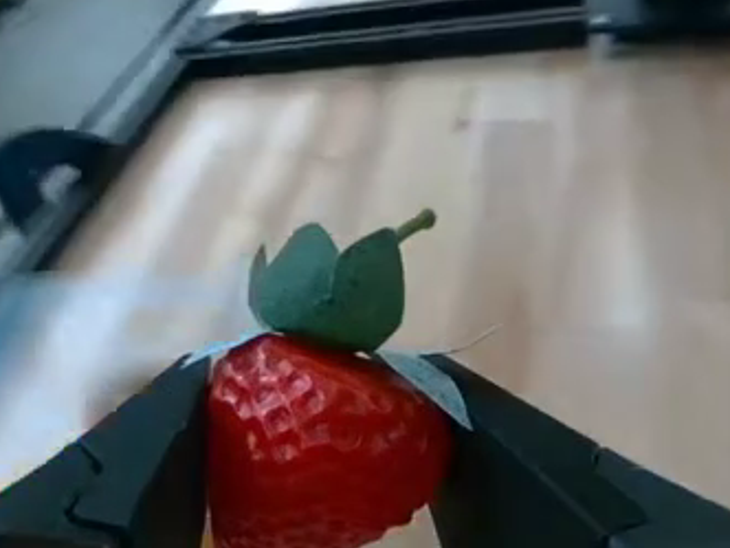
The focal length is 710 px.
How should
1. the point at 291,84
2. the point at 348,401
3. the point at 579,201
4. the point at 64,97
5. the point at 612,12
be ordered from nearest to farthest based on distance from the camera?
the point at 348,401 → the point at 579,201 → the point at 612,12 → the point at 291,84 → the point at 64,97

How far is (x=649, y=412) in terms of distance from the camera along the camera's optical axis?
0.925 feet

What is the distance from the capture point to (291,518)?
8.8 centimetres

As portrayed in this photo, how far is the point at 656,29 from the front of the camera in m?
0.479

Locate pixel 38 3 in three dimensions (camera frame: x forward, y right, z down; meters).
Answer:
(3.726, -1.814, -1.508)

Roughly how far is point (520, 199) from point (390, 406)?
31.7 cm

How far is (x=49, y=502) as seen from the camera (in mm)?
58

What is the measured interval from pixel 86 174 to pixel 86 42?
10.054 feet

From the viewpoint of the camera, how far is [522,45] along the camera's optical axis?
1.689 feet

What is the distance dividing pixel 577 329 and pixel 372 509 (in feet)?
0.806

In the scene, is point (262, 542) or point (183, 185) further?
point (183, 185)

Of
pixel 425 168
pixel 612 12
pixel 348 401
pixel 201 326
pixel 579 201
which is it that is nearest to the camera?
pixel 348 401

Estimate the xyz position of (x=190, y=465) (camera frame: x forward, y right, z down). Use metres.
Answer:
(0.079, -0.020, 0.022)

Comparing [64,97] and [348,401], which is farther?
[64,97]

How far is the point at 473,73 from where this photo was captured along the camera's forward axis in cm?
50.5

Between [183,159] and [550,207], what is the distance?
24.3cm

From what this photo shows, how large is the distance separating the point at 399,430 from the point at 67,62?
3325mm

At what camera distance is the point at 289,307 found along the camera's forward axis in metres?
0.095

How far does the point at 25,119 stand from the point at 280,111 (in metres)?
2.514

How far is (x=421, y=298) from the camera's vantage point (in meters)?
0.345

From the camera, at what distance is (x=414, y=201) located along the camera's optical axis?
403 millimetres

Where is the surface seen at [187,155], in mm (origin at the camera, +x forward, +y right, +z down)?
(483, -124, -82)

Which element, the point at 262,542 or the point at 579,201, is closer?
the point at 262,542
